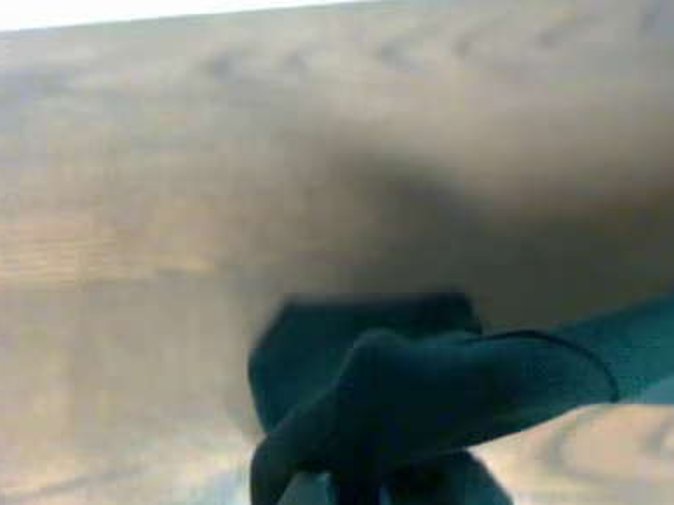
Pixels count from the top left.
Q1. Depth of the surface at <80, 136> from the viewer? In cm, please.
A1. 64.1 centimetres.

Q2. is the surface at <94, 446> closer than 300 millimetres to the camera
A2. No.

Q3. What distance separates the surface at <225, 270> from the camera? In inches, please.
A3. 22.6 inches.

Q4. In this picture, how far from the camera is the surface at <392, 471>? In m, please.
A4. 0.079 metres.

